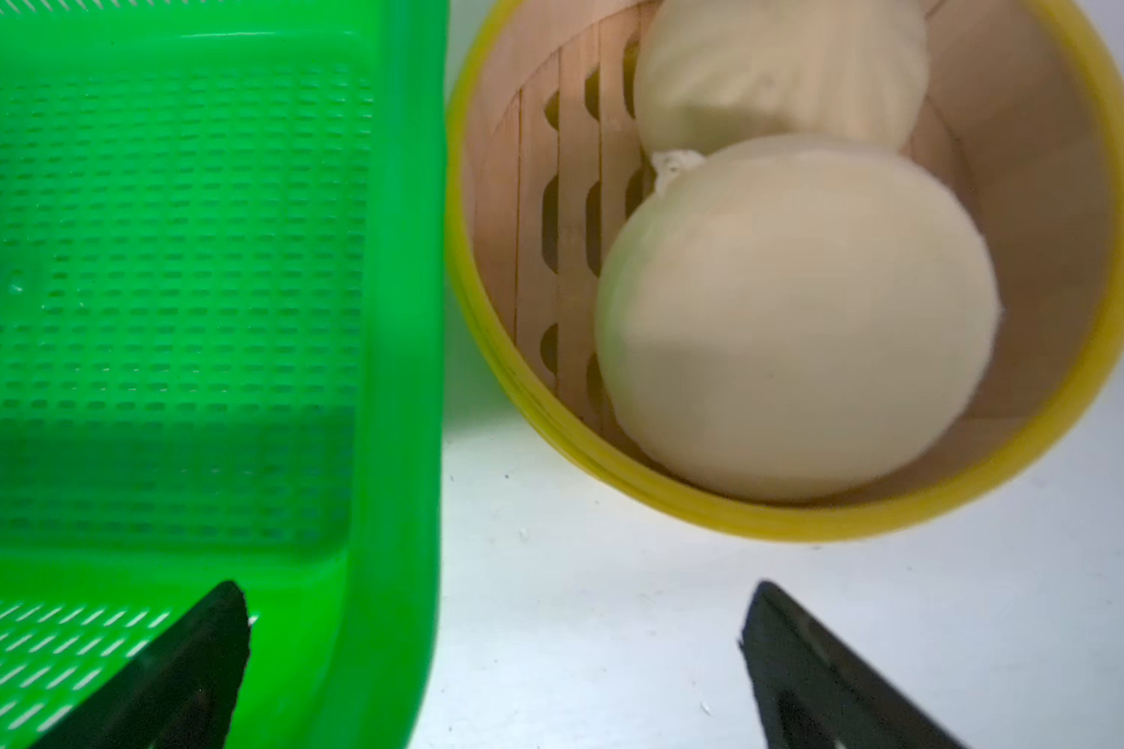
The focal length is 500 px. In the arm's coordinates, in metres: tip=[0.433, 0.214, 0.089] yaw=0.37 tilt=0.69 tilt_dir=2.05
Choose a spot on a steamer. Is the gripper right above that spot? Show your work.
Steamer: at (781, 523)
Going straight down, the gripper lands at: (514, 536)
Error right in the picture: about 0.061 m
Error up in the picture: about 0.013 m
Picture right, in the arm's axes = (cos(yaw), sin(yaw)) = (cos(0.37), sin(0.37)) = (0.932, 0.362)
Picture up, in the arm's axes = (-sin(yaw), cos(yaw)) = (-0.362, 0.932)
Move = error right * picture right + error up * picture up = 0.061 * (0.932, 0.362) + 0.013 * (-0.362, 0.932) = (0.052, 0.034) m
Goal = tip + move = (0.433, 0.214) + (0.052, 0.034) = (0.485, 0.248) m
Length of the move = sqrt(0.052^2 + 0.034^2) = 0.062 m
Lined up (within 0.02 m)? 0.062 >= 0.02, so no
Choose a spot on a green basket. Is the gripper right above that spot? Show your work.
Green basket: at (401, 267)
Going straight down, the gripper lands at: (514, 536)
Error right in the picture: about -0.016 m
Error up in the picture: about 0.056 m
Picture right, in the arm's axes = (cos(yaw), sin(yaw)) = (cos(0.37), sin(0.37)) = (0.932, 0.362)
Picture up, in the arm's axes = (-sin(yaw), cos(yaw)) = (-0.362, 0.932)
Move = error right * picture right + error up * picture up = -0.016 * (0.932, 0.362) + 0.056 * (-0.362, 0.932) = (-0.035, 0.046) m
Goal = tip + move = (0.433, 0.214) + (-0.035, 0.046) = (0.398, 0.260) m
Length of the move = sqrt((-0.035)^2 + 0.046^2) = 0.058 m
Lined up (within 0.02 m)? 0.058 >= 0.02, so no
